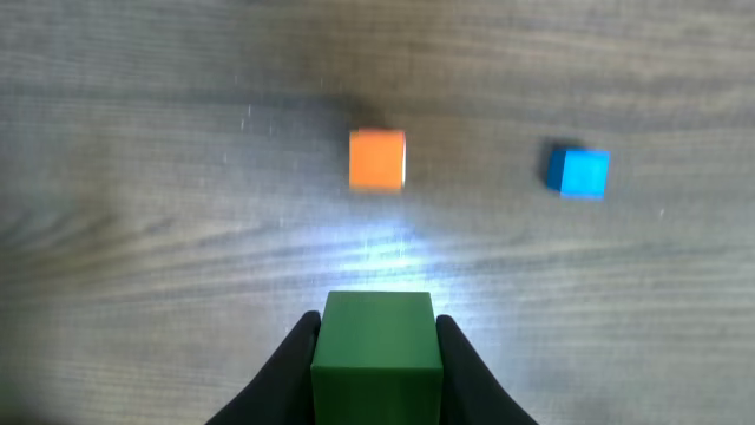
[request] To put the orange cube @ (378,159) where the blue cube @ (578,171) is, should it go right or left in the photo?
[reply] right
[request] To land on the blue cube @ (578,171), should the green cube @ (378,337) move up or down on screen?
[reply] up
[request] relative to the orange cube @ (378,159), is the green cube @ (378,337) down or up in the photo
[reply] down
